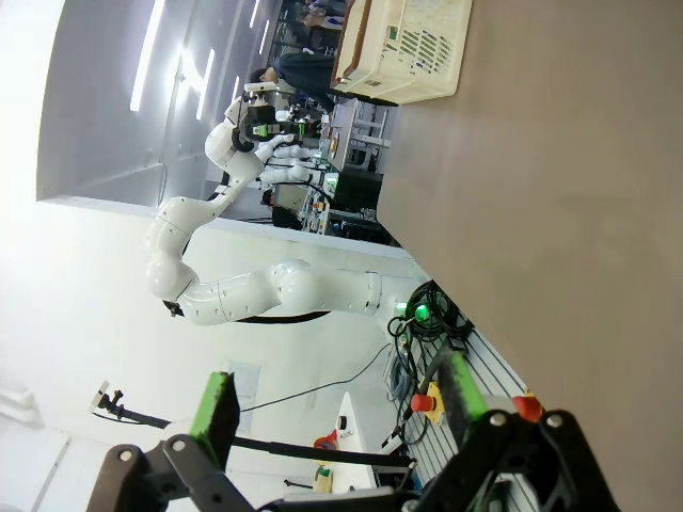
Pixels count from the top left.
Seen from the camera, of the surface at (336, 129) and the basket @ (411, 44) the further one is the surface at (336, 129).
